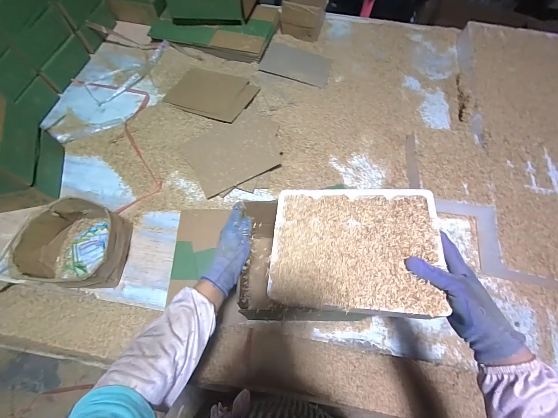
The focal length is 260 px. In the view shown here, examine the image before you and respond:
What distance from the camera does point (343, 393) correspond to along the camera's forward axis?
611 millimetres

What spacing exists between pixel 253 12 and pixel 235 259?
97.3 cm

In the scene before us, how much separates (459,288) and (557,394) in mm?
123

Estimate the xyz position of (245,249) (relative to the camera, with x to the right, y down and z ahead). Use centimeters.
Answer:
(-5.6, 6.6, 42.5)

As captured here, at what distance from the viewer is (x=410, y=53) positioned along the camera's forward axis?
986 millimetres

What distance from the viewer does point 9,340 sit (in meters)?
0.623

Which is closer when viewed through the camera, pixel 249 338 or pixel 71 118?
pixel 249 338

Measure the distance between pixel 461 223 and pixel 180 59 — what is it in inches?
41.28

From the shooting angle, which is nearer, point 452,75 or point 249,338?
point 249,338

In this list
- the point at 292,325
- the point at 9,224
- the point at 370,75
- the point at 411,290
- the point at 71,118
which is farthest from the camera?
the point at 370,75

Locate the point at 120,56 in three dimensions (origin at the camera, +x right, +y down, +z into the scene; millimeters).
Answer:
(-561, -544, 920)

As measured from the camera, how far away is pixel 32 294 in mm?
707

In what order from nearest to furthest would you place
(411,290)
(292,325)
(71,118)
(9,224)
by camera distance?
1. (411,290)
2. (292,325)
3. (9,224)
4. (71,118)

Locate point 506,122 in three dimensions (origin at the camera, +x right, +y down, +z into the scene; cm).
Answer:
(67.8, -25.8, 77.4)

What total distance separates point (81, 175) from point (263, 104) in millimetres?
564

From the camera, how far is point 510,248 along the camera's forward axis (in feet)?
2.039

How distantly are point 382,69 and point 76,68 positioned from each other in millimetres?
1068

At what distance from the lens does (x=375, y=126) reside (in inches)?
33.34

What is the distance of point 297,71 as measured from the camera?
91.4cm

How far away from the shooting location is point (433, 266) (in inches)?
13.66

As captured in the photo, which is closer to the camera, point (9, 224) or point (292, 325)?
point (292, 325)

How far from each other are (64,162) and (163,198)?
31.9 centimetres

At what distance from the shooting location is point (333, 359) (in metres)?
0.660
